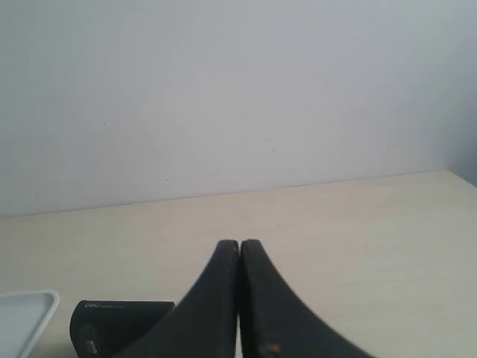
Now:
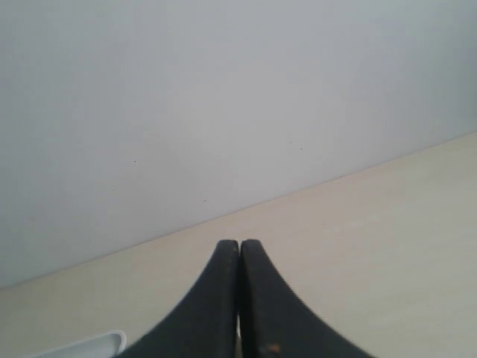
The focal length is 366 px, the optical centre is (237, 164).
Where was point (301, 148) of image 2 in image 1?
[272, 149]
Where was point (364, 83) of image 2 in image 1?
[345, 101]
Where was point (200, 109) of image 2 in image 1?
[183, 86]
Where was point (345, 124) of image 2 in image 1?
[319, 135]
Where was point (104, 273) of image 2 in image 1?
[45, 230]
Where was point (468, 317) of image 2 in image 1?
[396, 339]
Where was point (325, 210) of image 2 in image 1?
[282, 213]
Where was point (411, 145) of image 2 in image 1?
[374, 169]
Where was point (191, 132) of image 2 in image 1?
[169, 107]
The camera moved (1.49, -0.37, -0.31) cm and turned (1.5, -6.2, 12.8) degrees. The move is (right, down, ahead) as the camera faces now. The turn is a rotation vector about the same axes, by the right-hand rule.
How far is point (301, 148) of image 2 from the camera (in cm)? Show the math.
Same point in image 1: (272, 149)
Lens distortion: small
With the camera's turn undone = (272, 149) rotated by (-1.5, 6.2, -12.8) degrees = (309, 146)
Shift in x = 309 - 301 = 8 px, too small to triangulate
Depth by eye ≈ 66.3 cm
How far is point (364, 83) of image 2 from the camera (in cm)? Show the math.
Same point in image 1: (345, 101)
Lens distortion: small
With the camera's turn undone = (345, 101) rotated by (-1.5, 6.2, -12.8) degrees = (372, 81)
Shift in x = 372 - 364 = 8 px, too small to triangulate
Depth by eye ≈ 62.5 cm
